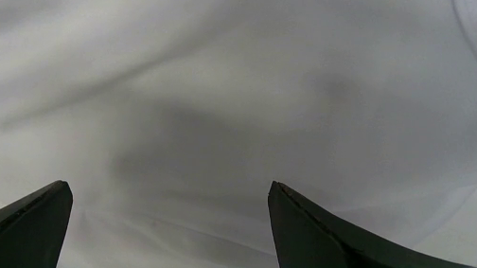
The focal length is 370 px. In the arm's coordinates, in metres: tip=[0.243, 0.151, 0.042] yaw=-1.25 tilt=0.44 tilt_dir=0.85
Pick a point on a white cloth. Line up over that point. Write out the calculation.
White cloth: at (167, 64)
Where the gripper would land: (188, 149)
Offset right in the image: about -0.010 m
Offset up in the image: about 0.041 m
Image right, in the arm's axes = (cos(yaw), sin(yaw)) = (cos(-1.25), sin(-1.25)) = (0.315, -0.949)
Image up, in the arm's axes = (-sin(yaw), cos(yaw)) = (0.949, 0.315)
Move = offset right * image right + offset up * image up = -0.010 * (0.315, -0.949) + 0.041 * (0.949, 0.315) = (0.036, 0.022) m
New position = tip + move = (0.243, 0.151) + (0.036, 0.022) = (0.279, 0.173) m
Distance to move = sqrt(0.036^2 + 0.022^2) = 0.042 m
Already lined up (within 0.02 m)? 0.042 >= 0.02, so no
